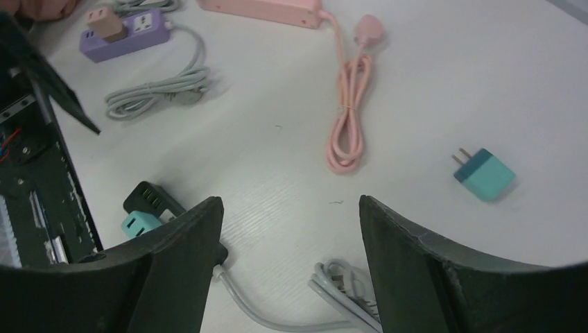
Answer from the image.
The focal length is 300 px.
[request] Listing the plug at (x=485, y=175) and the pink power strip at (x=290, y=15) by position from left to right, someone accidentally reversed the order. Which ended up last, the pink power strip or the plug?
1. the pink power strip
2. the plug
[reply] 1
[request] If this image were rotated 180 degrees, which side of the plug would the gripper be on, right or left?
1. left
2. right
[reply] 2
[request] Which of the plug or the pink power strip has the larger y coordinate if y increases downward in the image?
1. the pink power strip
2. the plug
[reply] 2
